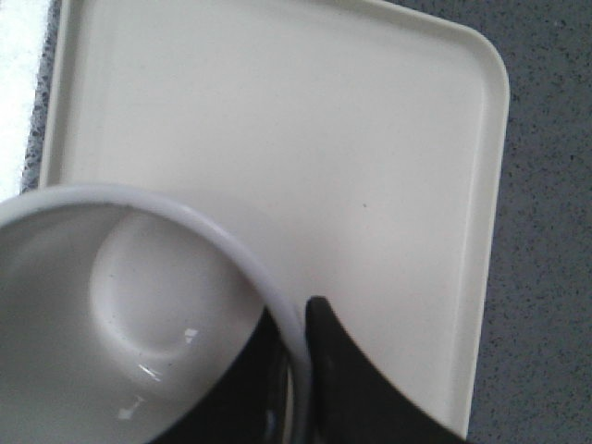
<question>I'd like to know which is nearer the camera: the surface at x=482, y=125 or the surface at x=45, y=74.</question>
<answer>surface at x=45, y=74</answer>
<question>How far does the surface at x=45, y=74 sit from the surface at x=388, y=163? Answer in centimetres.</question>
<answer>16.2</answer>
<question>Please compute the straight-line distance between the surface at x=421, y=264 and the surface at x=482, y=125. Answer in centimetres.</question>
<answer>8.5</answer>
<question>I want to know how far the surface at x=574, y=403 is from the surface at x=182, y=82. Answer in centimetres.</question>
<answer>31.0</answer>
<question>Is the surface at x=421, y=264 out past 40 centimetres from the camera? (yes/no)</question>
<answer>No.</answer>
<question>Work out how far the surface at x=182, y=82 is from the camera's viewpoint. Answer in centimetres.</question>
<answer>20.2</answer>
